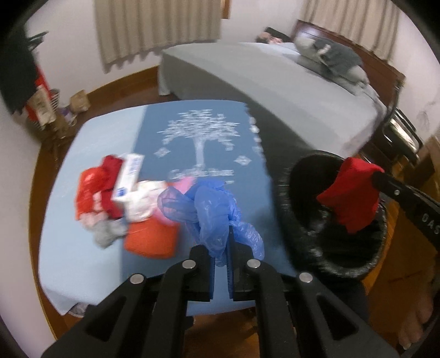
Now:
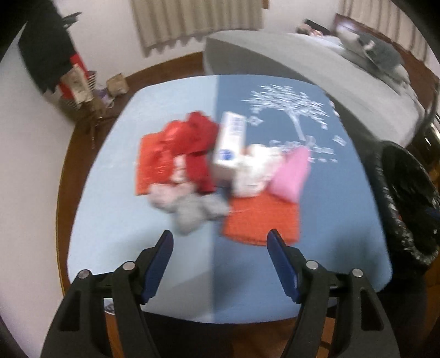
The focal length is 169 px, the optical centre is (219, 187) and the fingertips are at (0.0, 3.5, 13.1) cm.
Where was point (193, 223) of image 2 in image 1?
[103, 241]
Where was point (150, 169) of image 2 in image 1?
[79, 203]
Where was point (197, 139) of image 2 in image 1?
[108, 178]
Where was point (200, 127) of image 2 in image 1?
[110, 169]
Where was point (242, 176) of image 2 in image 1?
[129, 208]
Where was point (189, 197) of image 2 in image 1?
[100, 223]
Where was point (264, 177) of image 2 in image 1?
[151, 206]
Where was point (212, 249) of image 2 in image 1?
[120, 259]
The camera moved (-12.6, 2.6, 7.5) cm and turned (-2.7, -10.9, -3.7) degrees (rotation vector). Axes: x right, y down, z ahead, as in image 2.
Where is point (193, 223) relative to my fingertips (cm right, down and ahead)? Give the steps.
Match in image 1: (103, 241)
Lens distortion: too large to triangulate
Depth: about 18.6 cm
Right of the camera = (x - centre x) * depth / focal length = (193 - 219) * 18.6 / 169 = -2.9 cm
Down from the camera = (y - centre y) * depth / focal length = (223 - 187) * 18.6 / 169 = 4.0 cm
Offset = (right, down, depth) - fingertips = (-2.9, 4.0, 18.6) - (0.0, 3.5, 13.1) = (-2.9, 0.5, 5.5) cm
Between the fingers? no
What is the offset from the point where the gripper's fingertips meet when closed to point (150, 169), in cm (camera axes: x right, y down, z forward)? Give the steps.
Match in image 1: (79, 203)
Lens distortion: too large to triangulate
Depth: about 20.3 cm
Right of the camera: about -8.9 cm
Down from the camera: about -2.3 cm
Offset = (right, down, depth) - fingertips = (-8.9, -2.3, 20.3) - (0.0, 3.5, 13.1) = (-8.9, -5.8, 7.2) cm
Between the fingers? no
